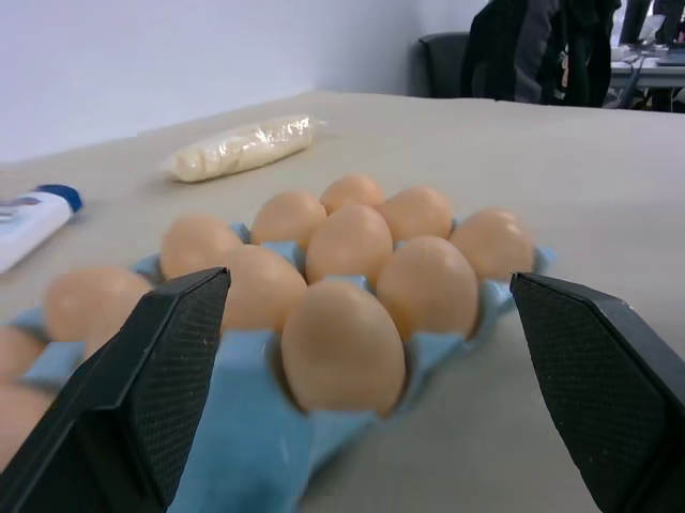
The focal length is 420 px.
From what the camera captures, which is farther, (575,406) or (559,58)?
(559,58)

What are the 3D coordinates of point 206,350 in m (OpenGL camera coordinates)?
(-0.028, -0.019, -0.087)

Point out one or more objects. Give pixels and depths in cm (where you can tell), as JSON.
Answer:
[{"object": "carton", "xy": [246, 450]}, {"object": "egg", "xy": [343, 346], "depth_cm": 13.4}]

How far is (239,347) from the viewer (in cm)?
14.8

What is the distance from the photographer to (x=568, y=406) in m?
0.08

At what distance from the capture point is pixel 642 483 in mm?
61

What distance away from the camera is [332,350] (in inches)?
5.28

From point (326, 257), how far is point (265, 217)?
0.05 m

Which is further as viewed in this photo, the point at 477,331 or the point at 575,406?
the point at 477,331

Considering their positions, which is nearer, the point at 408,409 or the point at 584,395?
the point at 584,395

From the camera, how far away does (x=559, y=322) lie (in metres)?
0.08

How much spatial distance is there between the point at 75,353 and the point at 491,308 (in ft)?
0.53

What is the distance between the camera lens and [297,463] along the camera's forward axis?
124mm

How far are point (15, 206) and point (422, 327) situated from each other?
323 millimetres

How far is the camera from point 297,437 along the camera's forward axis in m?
0.13

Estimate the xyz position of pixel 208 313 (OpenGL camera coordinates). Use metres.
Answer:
(-0.028, -0.012, -0.089)

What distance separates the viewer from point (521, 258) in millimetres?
190

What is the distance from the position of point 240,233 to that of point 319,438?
132 millimetres
